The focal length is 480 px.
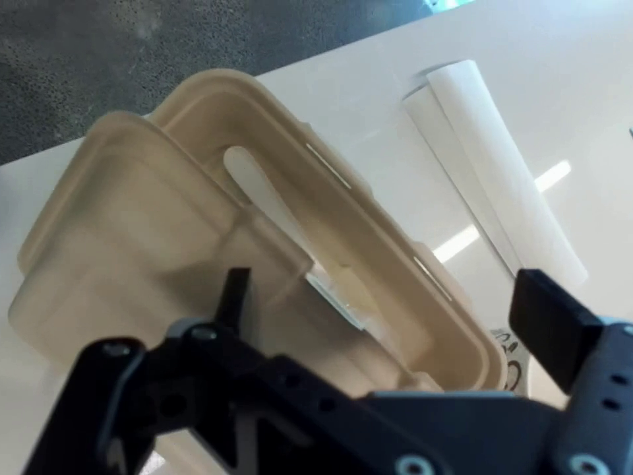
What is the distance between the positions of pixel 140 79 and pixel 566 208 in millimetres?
1055

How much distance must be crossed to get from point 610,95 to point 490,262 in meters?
0.300

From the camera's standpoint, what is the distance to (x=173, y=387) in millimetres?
111

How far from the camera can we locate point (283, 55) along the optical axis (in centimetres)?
141.8

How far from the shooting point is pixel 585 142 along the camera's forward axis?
1.774ft

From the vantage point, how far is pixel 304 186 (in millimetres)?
212

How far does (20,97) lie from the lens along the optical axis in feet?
3.483

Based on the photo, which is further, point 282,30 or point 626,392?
point 282,30

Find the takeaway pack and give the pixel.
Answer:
(148, 217)

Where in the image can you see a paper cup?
(513,366)

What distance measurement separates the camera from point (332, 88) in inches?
15.58

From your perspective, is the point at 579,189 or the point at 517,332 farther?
the point at 579,189

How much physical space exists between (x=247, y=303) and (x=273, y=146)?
0.295ft

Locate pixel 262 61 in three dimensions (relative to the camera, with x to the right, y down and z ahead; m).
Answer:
(-0.155, -0.504, 1.381)

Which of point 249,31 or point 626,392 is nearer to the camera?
point 626,392

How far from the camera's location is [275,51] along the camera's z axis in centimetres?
140.7

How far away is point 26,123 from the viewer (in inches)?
41.57

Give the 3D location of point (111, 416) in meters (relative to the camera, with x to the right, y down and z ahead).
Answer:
(-0.037, 0.032, 0.086)

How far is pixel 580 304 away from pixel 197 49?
1332 millimetres
